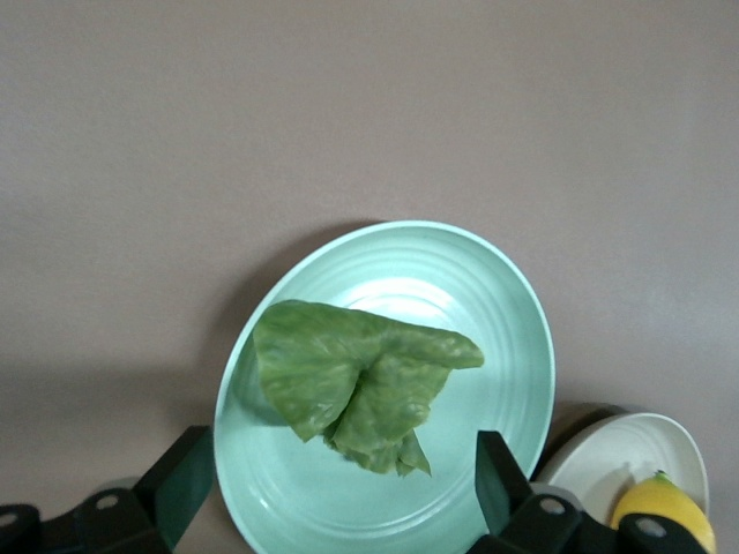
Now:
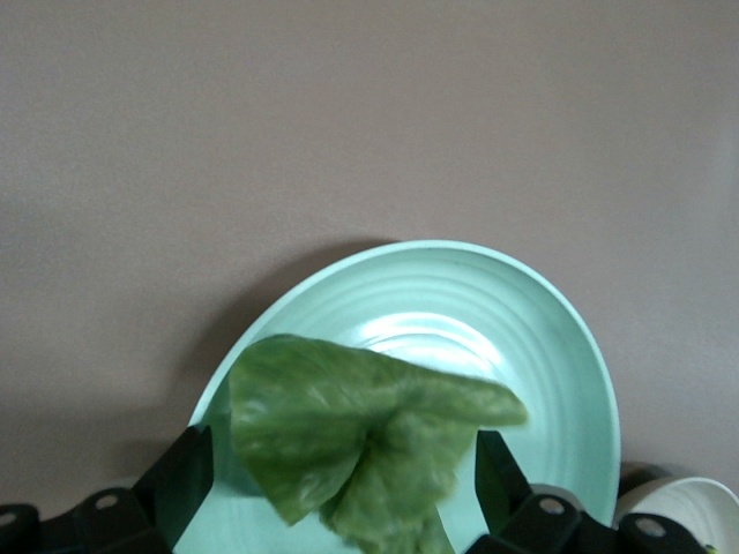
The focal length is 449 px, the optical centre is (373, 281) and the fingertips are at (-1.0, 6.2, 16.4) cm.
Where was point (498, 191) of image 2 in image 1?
[467, 174]
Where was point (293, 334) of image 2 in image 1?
[298, 299]
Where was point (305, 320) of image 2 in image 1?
[307, 287]
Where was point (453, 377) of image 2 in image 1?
[423, 329]
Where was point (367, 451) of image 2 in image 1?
[359, 386]
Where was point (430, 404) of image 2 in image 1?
[406, 349]
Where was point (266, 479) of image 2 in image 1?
[285, 408]
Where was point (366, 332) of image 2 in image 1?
[354, 295]
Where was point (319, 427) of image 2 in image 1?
[323, 369]
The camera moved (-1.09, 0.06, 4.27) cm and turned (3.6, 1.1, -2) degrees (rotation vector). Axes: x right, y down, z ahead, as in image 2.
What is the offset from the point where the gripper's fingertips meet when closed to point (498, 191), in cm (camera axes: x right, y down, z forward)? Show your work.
Same point in image 1: (467, 174)
Lens distortion: small
Corrected for the turn = (467, 174) rotated by (-3.6, -1.1, 2) degrees = (460, 207)
Shift in x = 460 − 498 = -38 px
Pixels from centre = 460 − 373 = 87 px
Depth = (focal length × move right − pixels from centre × move ahead) ÷ shift = (449 × (-1.09) − 87 × 4.27) ÷ (-38) = (-489.41 − 371.49) ÷ (-38) = -860.9 ÷ (-38) = 22.7 cm
Right of the camera = (x − centre x) × depth ÷ focal length = (498 − 373) × 22.7 ÷ 449 = 6.3 cm
Down from the camera = (y − centre y) × depth ÷ focal length = (191 − 281) × 22.7 ÷ 449 = -4.6 cm
From the fingertips = (right, down, depth) − fingertips = (6.3, -4.6, 22.7) − (-1.0, 6.2, 16.4) = (7.3, -10.8, 6.3) cm
Between the fingers? no
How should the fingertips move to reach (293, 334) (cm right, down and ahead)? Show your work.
Same point in image 1: (298, 299)
Lens distortion: small
Corrected for the turn = (298, 299) rotated by (-3.6, -1.1, 2) degrees = (288, 325)
Shift in y = 325 − 334 = -9 px, too small to triangulate
Depth ≈ 16.8 cm
Right of the camera = (x − centre x) × depth ÷ focal length = (293 − 373) × 16.8 ÷ 449 = -3.0 cm
Down from the camera = (y − centre y) × depth ÷ focal length = (334 − 281) × 16.8 ÷ 449 = 2.0 cm
From the fingertips = (right, down, depth) − fingertips = (-3.0, 2.0, 16.8) − (-1.0, 6.2, 16.4) = (-2.0, -4.2, 0.4) cm
Between the fingers? no
